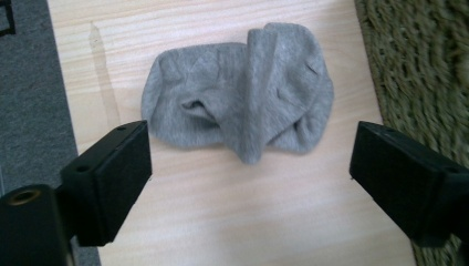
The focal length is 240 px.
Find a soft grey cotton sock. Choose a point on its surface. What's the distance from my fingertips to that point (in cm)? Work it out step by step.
Where the fingertips would meet: at (255, 137), depth ≈ 11.2 cm
Soft grey cotton sock: at (272, 80), depth ≈ 17.9 cm
Forward = object depth − fingertip depth = 17.9 − 11.2 = 6.7 cm
Right of the fingertips ≈ 1.9 cm
Down from the fingertips ≈ -4.1 cm
Straight-line distance = √(forward² + right² + down²) = √(6.7² + 1.9² + (-4.1)²) = 8.1 cm
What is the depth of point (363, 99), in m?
0.194
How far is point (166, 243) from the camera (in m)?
0.186
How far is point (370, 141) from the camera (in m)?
0.088
